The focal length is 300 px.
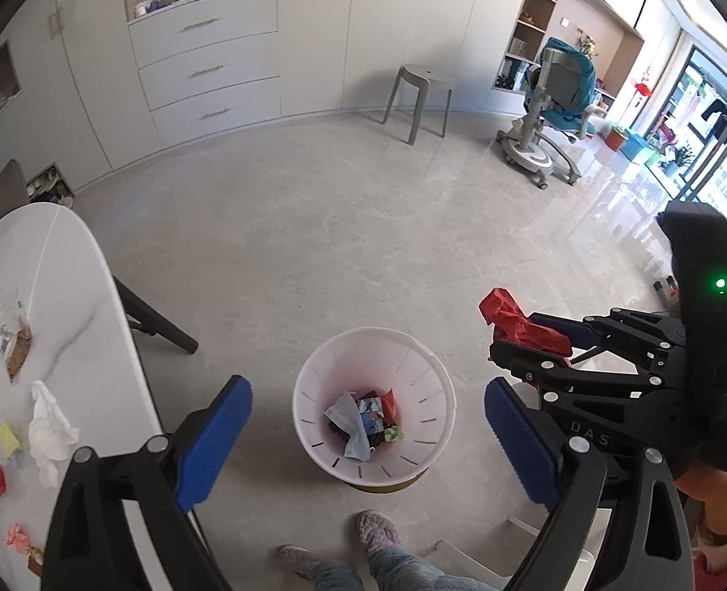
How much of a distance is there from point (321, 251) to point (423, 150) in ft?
3.148

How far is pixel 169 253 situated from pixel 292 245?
574 millimetres

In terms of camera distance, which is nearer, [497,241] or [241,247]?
[241,247]

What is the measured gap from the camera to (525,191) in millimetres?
1586

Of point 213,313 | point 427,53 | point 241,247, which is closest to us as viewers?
point 213,313

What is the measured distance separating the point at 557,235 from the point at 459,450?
1.285 m

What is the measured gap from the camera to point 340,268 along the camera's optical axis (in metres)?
1.184

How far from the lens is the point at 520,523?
2.299 ft

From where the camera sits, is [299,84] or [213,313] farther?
[299,84]

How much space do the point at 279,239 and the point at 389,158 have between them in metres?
0.792

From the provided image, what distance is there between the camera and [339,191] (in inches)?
54.89

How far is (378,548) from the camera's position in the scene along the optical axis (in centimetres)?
65.1

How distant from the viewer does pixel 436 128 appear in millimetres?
1806

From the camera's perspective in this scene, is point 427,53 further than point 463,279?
Yes

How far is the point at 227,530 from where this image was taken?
0.676 metres

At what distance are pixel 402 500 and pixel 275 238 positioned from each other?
1.099 m

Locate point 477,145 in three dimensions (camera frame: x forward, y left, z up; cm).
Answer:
(176.3, -75.8, 100.8)

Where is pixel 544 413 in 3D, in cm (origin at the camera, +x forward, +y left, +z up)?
(8.5, -6.2, -4.0)

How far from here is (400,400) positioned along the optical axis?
2.062ft

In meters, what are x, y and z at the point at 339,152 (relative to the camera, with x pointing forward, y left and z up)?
(1.556, 0.135, 0.796)

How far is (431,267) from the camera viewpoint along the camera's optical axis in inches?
48.30

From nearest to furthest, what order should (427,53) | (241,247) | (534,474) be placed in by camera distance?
(534,474)
(241,247)
(427,53)

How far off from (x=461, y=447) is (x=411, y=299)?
1.886ft
